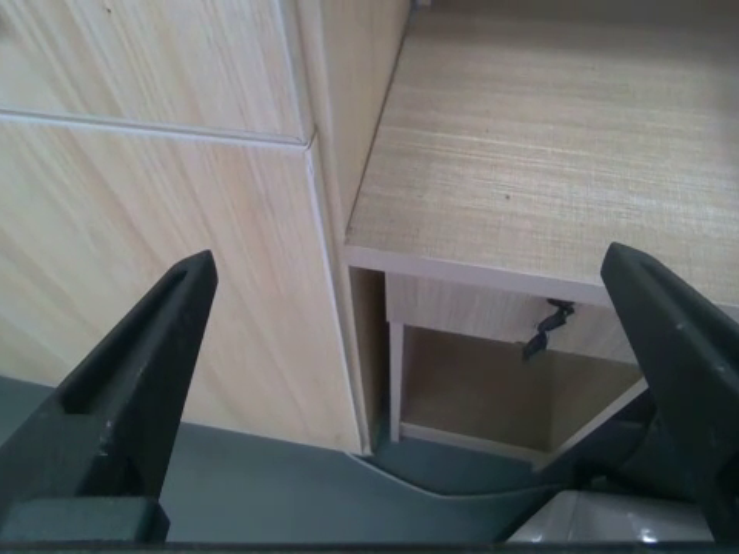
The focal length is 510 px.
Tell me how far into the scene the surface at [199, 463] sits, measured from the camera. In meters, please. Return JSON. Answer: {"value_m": 0.911}
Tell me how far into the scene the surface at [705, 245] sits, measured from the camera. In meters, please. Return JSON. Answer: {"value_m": 0.357}
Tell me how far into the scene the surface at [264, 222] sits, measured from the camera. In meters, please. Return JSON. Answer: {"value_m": 0.332}
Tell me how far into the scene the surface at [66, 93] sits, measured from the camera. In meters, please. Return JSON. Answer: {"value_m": 0.264}
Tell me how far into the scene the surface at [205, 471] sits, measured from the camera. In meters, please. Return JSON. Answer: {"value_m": 0.903}
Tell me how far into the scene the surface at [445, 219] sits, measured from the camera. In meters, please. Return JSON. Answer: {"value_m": 0.372}
